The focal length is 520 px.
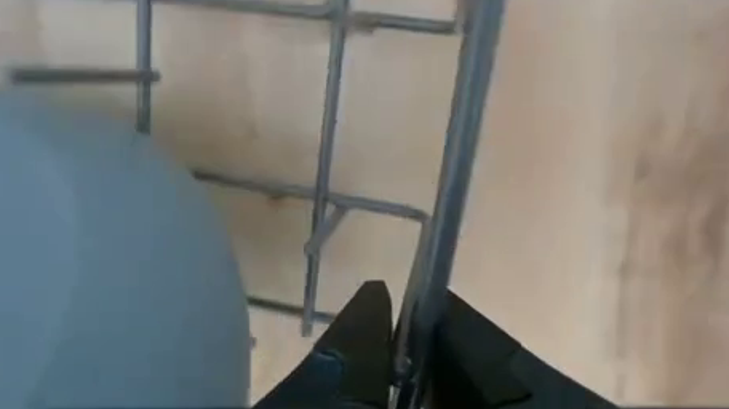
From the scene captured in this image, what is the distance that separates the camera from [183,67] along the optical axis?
210 millimetres

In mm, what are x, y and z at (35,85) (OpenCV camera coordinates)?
(-142, -51, 221)

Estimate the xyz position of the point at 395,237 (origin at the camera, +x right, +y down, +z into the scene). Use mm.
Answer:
(13, 14, 213)

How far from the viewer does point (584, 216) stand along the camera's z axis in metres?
0.201

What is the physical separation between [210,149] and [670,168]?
0.180 meters

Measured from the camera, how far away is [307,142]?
0.210 m

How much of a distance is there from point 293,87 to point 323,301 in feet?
0.300

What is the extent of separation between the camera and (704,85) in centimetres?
18.4

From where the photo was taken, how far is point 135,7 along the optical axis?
0.679 ft

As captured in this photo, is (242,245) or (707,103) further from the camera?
(242,245)

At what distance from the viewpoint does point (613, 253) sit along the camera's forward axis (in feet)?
0.665

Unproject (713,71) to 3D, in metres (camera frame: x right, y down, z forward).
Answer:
(0.122, -0.047, 0.182)

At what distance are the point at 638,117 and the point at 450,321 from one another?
5.70 inches

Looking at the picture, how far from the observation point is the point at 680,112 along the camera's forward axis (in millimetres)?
187

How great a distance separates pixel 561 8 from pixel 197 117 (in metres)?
0.146

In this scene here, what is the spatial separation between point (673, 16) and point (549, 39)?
0.136 feet

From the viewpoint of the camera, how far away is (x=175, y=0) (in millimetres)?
204

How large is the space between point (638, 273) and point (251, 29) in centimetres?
17.9

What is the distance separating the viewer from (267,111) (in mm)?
209
